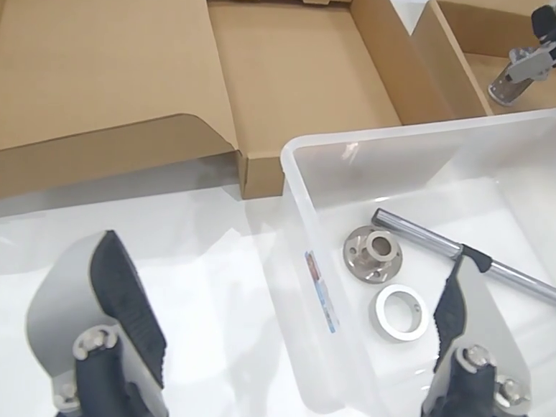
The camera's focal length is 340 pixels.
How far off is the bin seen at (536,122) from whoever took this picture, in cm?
31.7 cm
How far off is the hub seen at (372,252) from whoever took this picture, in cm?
30.4 cm
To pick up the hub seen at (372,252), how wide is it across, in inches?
2.2 in
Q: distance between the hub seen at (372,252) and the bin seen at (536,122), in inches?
8.1 in
